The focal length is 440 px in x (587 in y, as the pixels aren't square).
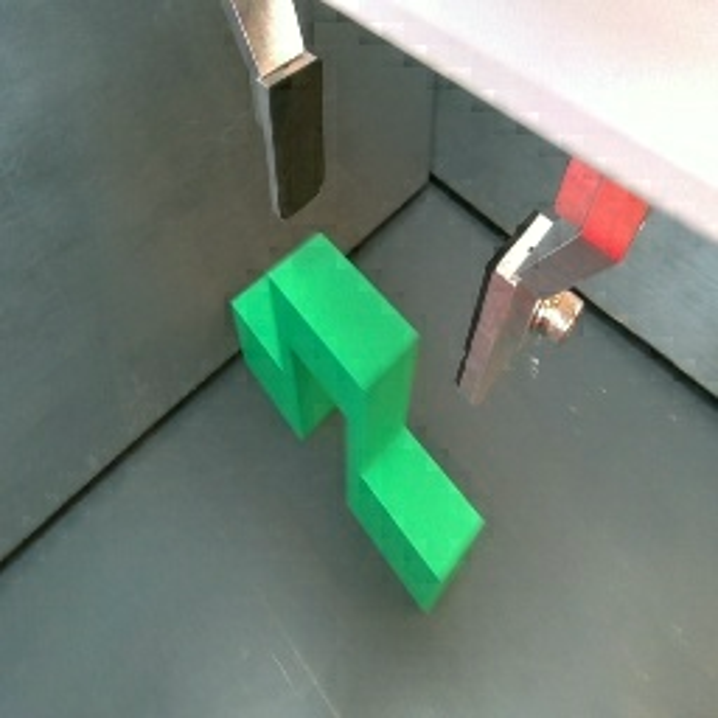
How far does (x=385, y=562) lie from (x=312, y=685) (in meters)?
0.057

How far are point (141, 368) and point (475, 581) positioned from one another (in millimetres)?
206

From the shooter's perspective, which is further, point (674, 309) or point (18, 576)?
point (674, 309)

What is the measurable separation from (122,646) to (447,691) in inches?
6.26

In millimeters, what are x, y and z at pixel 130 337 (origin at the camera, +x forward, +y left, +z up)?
(249, 126, 10)

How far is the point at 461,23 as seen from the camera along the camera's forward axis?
0.234ft

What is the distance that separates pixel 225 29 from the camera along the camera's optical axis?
268mm

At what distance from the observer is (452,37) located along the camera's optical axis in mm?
72

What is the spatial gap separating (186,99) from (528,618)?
0.943ft

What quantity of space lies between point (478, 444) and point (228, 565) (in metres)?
0.152

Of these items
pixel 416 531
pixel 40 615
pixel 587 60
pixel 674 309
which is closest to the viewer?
pixel 587 60

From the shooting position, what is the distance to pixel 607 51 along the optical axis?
0.062 m

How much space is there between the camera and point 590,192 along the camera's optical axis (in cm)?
9.2

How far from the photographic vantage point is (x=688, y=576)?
0.232 meters

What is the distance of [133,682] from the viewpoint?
0.679 ft

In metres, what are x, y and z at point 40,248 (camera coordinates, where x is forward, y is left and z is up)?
(0.225, 0.161, 0.044)

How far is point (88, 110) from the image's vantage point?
23.3 cm

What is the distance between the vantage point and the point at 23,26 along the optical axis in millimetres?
216

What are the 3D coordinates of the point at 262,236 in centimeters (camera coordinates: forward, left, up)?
(28.8, 5.8, 6.2)

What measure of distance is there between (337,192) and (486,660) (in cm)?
23.8

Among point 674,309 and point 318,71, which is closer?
point 318,71

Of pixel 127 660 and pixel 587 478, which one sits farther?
pixel 587 478

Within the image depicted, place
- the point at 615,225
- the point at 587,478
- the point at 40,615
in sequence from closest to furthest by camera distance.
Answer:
1. the point at 615,225
2. the point at 40,615
3. the point at 587,478
